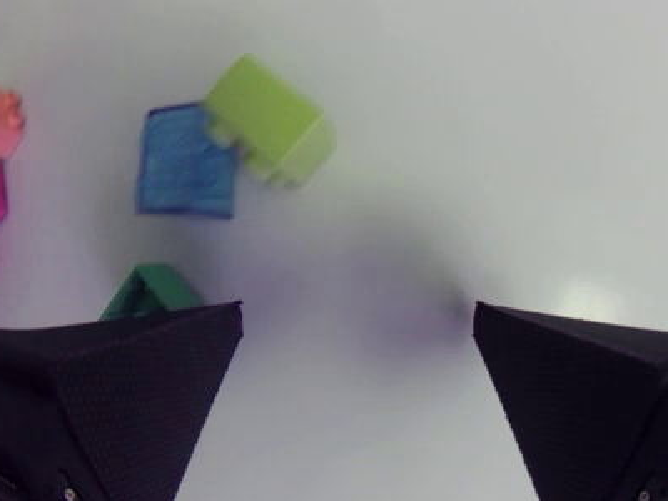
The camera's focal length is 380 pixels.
(1) Can you tell how far pixel (286,192) is from the camera (cm)?
Solution: Approx. 12.6 cm
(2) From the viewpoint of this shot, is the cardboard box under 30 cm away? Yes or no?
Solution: This image doesn't seem to have a cardboard box in it.
(3) Pixel (364,231) is how far from the camera (cm)?
Solution: Approx. 12.3 cm
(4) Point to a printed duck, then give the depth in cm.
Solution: I can't find the printed duck in this picture.
